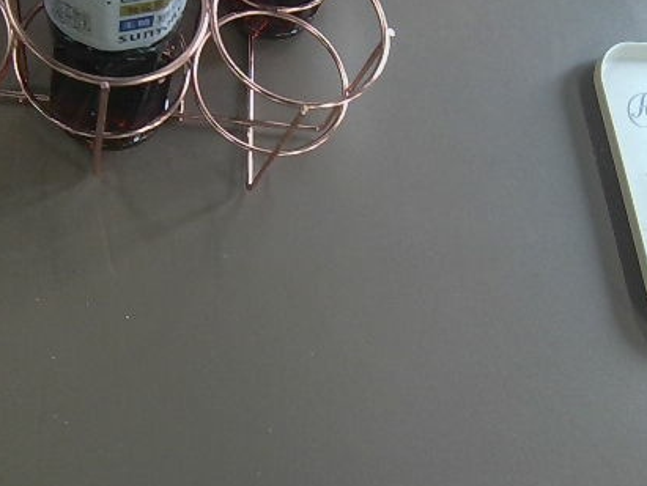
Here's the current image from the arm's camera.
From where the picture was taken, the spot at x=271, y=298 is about four hundred nineteen millimetres away.
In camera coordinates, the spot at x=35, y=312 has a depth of three hundred seventy-four millimetres.
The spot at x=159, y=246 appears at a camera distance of four hundred five millimetres.
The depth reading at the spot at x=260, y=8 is four hundred four millimetres.
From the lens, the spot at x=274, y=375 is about four hundred eight millimetres away.
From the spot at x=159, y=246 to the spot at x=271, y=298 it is seventy millimetres.
